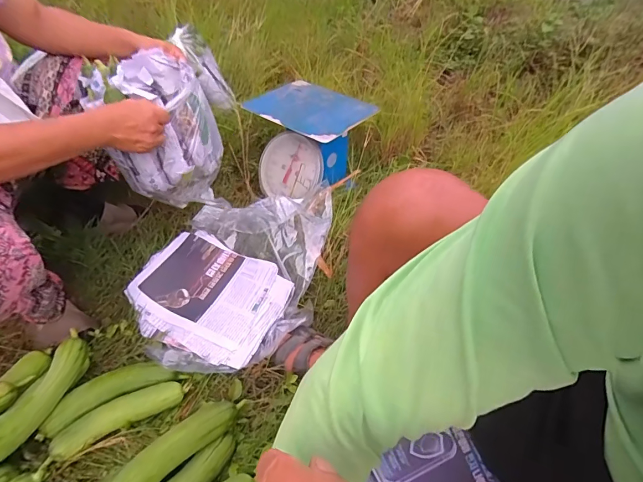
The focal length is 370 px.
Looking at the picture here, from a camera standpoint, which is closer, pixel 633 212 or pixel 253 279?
pixel 633 212

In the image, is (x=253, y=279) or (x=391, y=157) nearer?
(x=253, y=279)

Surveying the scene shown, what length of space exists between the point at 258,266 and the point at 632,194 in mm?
779

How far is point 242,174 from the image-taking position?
1.149 meters

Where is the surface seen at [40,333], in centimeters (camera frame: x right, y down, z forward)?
(-55.6, 18.3, 74.5)

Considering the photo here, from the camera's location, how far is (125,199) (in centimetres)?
103.2

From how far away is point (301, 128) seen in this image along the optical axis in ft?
3.008

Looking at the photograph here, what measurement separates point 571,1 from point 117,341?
2.029m

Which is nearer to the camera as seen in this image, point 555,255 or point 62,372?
point 555,255

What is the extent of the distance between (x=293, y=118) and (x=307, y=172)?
146 mm

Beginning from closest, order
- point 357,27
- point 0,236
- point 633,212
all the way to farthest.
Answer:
point 633,212, point 0,236, point 357,27

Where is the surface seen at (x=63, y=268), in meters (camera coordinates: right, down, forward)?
(-0.581, 0.062, 0.848)

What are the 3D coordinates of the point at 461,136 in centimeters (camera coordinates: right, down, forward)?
(49.0, -36.9, 131.2)

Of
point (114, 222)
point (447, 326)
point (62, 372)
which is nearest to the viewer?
point (447, 326)

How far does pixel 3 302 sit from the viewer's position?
500 millimetres

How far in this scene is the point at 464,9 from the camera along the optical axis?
179.7 centimetres

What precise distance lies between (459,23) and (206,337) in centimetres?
178.4

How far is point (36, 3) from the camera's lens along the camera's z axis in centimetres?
77.2

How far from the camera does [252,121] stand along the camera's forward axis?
121.2cm

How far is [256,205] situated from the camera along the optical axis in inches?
37.03

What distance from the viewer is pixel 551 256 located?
0.154 metres

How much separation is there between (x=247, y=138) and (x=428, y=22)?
4.196 ft

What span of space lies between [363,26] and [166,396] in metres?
1.894
